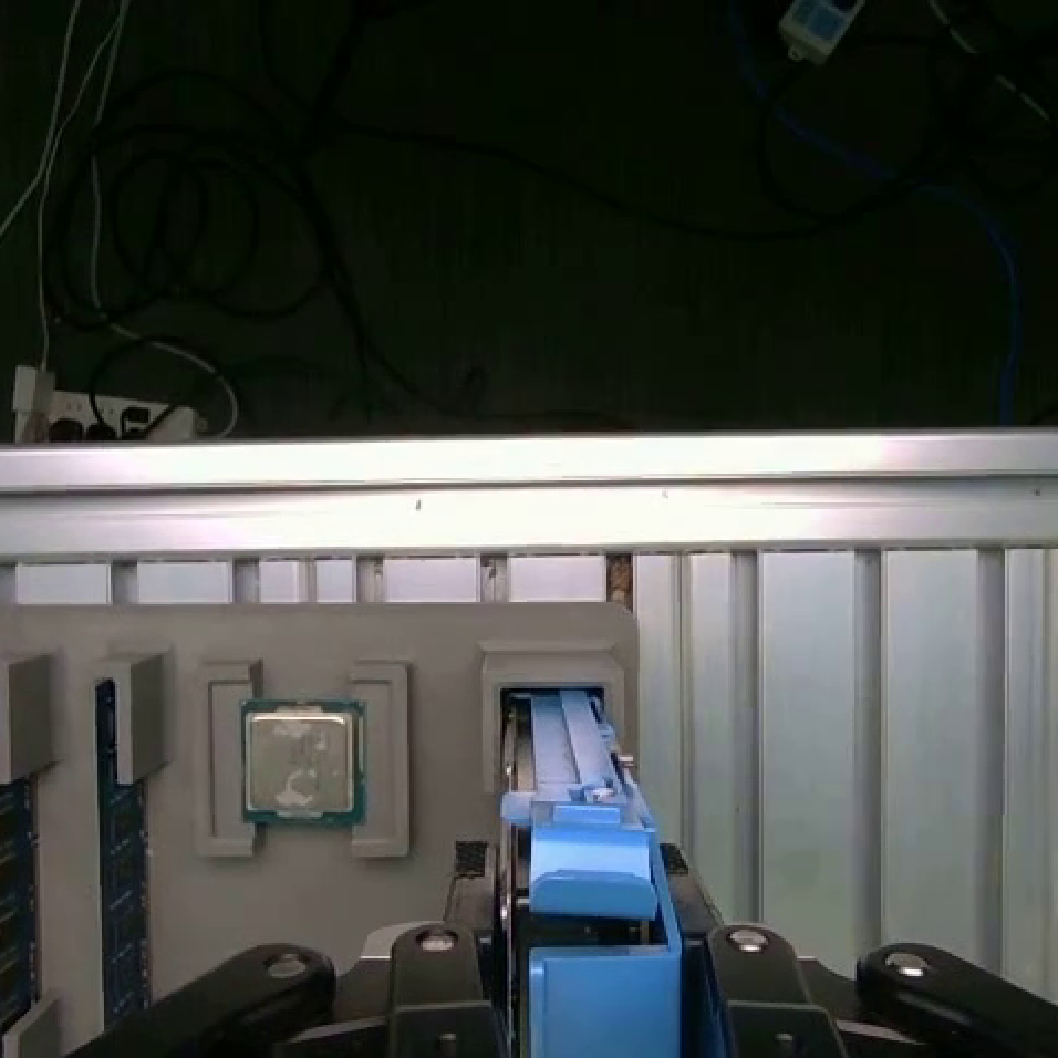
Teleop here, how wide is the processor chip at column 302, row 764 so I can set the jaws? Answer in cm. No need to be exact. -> It's about 4 cm across.
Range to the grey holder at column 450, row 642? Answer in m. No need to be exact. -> It's roughly 0.27 m from the lens.
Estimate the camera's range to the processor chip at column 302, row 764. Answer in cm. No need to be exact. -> Estimated at 26 cm.
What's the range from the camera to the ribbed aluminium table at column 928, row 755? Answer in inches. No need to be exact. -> I'd say 11 in.
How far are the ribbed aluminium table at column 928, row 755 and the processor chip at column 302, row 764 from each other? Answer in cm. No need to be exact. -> Around 20 cm.
